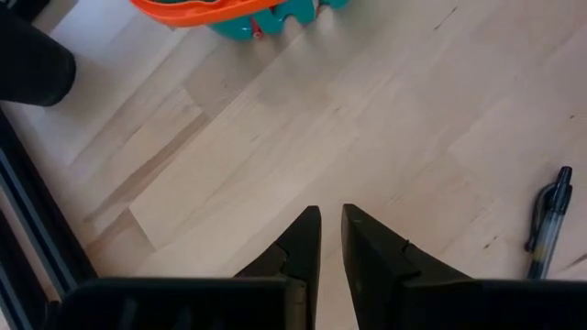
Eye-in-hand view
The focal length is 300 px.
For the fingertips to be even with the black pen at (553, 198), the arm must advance 6.3 centimeters.
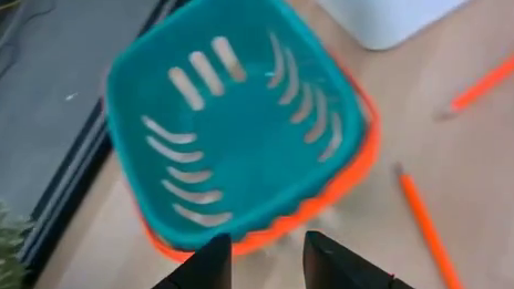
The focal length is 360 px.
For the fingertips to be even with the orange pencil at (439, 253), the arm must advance 12.3 centimeters.
